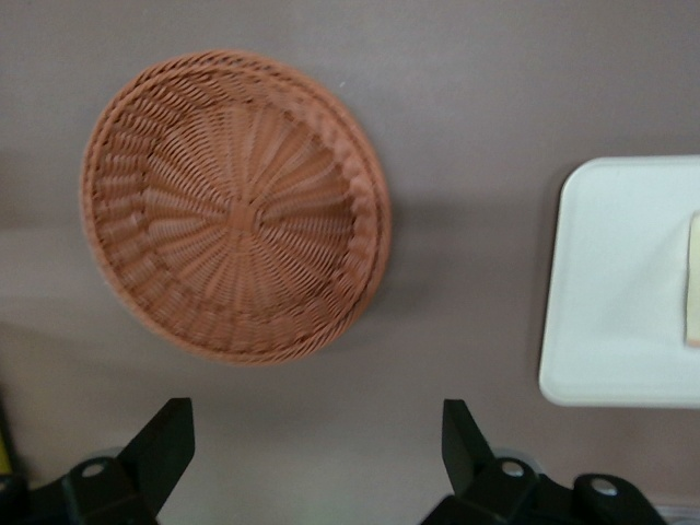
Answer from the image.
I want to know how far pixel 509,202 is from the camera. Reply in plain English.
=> I'd estimate 0.419m.
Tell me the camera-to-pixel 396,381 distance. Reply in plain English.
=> Around 0.493m.
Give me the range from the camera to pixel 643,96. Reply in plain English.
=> I'd estimate 0.380m.
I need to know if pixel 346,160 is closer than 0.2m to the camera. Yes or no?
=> no
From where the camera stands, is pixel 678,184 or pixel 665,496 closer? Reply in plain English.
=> Pixel 678,184 is closer.
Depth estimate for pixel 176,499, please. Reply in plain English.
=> Estimated at 0.579m.
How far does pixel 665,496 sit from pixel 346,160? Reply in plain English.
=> Roughly 0.553m in a straight line.
